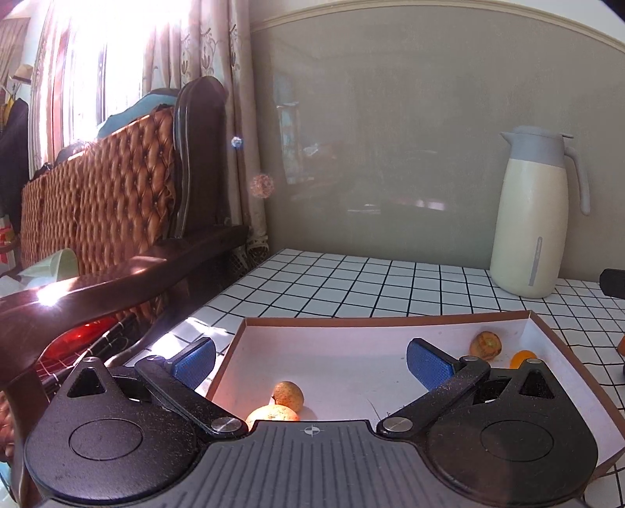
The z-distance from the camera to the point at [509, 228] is 37.8 cm.
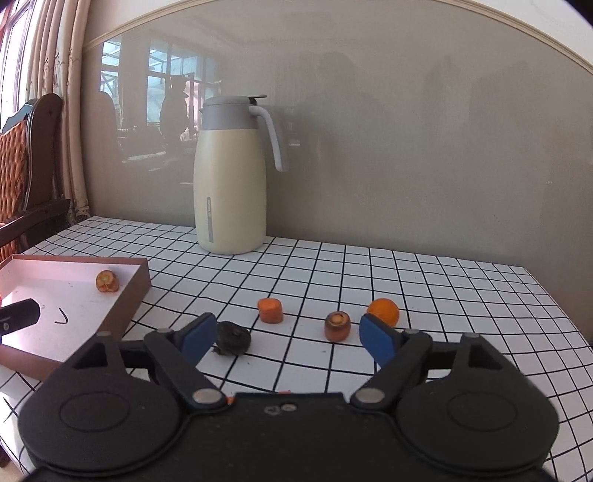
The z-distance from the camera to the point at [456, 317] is 32.5 cm.
